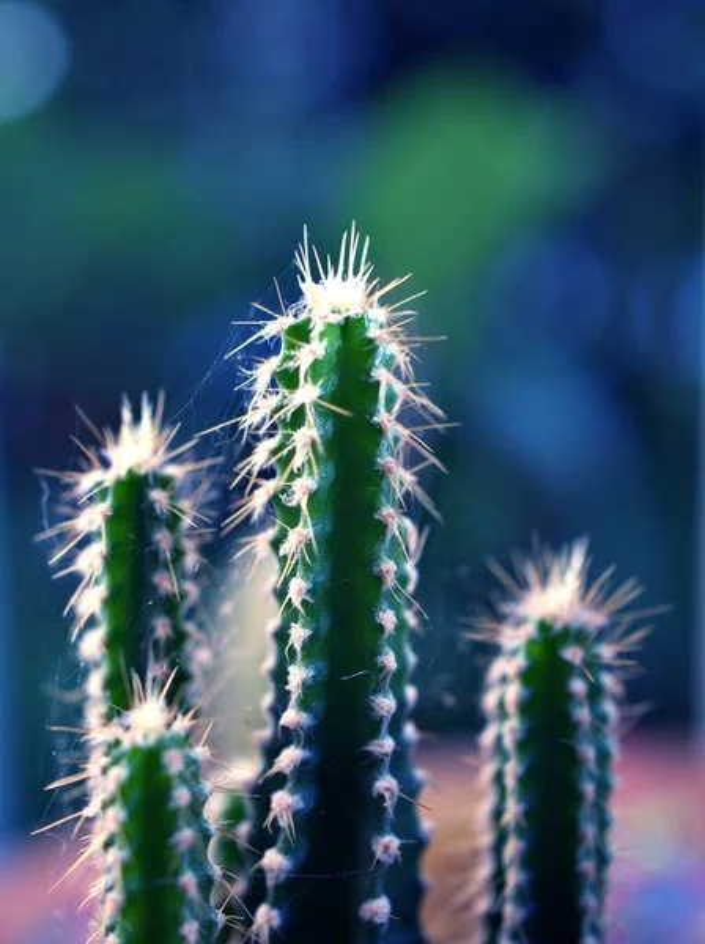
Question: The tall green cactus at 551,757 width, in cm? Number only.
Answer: 2.5

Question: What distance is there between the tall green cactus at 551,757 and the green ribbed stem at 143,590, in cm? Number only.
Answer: 8.5

